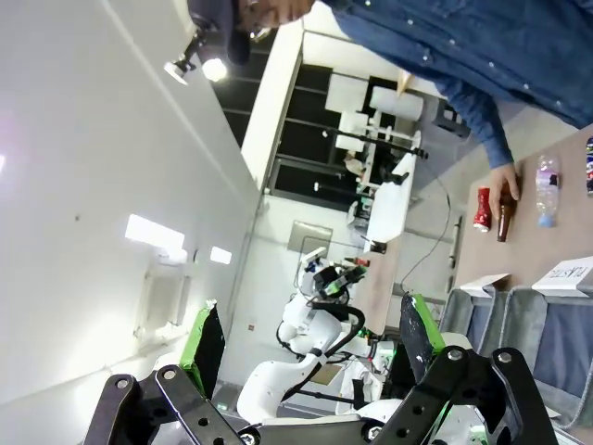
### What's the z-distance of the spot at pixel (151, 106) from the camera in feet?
6.6

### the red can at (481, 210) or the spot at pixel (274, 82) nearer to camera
red can at (481, 210)

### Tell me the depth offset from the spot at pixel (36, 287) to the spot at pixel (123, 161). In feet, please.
2.0

